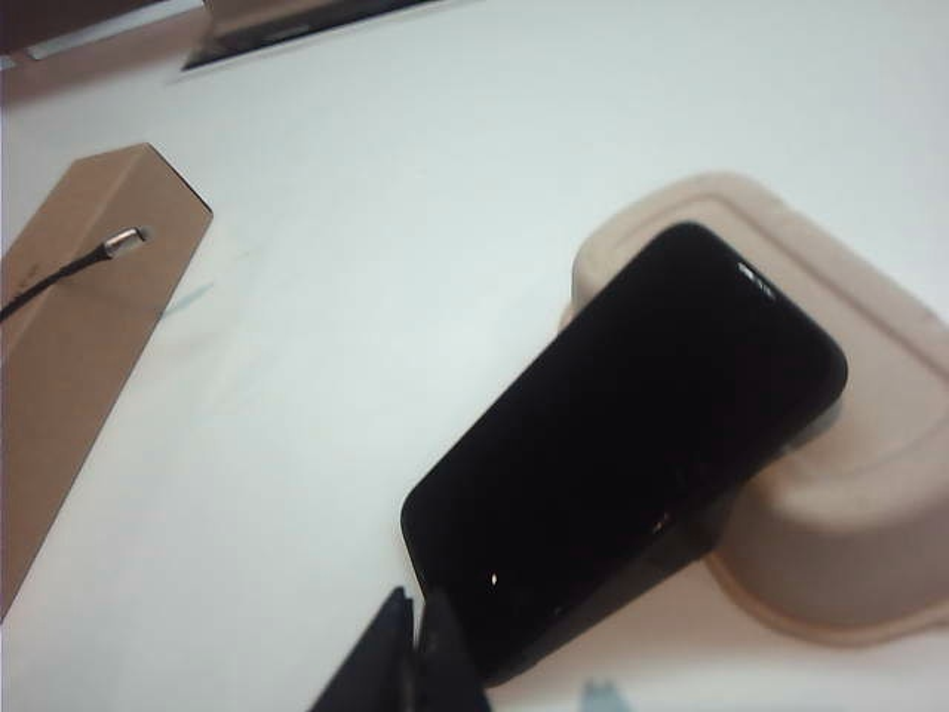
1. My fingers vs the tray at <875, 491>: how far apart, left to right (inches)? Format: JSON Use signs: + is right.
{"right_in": 4.4}
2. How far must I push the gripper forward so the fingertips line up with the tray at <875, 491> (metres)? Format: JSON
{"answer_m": 0.075}
